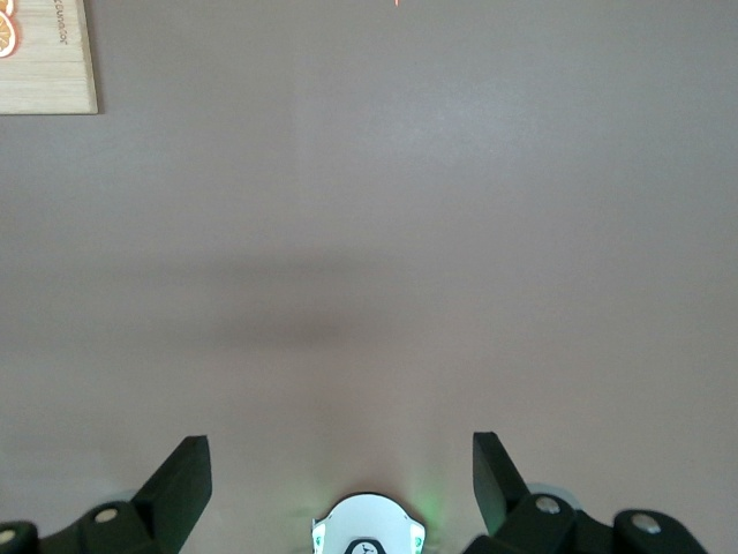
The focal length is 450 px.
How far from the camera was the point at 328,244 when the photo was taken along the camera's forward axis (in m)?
0.65

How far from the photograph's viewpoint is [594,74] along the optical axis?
59.0 centimetres

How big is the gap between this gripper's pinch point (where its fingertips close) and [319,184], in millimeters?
512

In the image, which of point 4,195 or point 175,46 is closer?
point 175,46

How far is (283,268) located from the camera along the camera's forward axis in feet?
2.17

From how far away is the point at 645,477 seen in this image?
0.71 meters

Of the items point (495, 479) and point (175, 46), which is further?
point (175, 46)

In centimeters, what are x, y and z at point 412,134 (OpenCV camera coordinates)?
(5.6, -19.9, 61.4)

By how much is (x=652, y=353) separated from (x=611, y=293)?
0.385 ft

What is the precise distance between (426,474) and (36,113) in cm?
79.3

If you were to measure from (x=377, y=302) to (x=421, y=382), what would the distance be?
0.476ft

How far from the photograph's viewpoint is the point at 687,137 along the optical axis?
1.977ft

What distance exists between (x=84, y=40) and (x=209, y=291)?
1.232ft

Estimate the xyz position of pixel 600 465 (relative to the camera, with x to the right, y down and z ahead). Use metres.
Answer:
(0.368, 0.301, 0.714)

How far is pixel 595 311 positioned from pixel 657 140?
251 millimetres

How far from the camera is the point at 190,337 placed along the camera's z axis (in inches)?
27.17

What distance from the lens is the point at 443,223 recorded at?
0.64 metres

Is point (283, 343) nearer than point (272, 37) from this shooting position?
No

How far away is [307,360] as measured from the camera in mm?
693

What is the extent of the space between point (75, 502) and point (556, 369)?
0.84 m

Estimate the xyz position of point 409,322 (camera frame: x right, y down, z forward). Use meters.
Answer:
(0.057, 0.066, 0.673)

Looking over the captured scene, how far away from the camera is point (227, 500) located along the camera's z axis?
29.64 inches

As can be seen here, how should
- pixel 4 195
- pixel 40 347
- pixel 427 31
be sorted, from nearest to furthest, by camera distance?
1. pixel 427 31
2. pixel 4 195
3. pixel 40 347

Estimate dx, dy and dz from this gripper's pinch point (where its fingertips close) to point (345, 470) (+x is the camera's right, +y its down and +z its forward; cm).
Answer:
(-3.3, 25.6, 56.9)

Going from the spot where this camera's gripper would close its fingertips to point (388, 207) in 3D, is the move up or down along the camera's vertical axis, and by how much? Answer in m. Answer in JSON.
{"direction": "up", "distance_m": 0.162}

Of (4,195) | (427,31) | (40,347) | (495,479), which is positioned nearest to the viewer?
(495,479)

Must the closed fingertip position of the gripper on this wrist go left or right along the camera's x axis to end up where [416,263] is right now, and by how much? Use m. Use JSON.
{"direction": "right", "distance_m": 0.076}
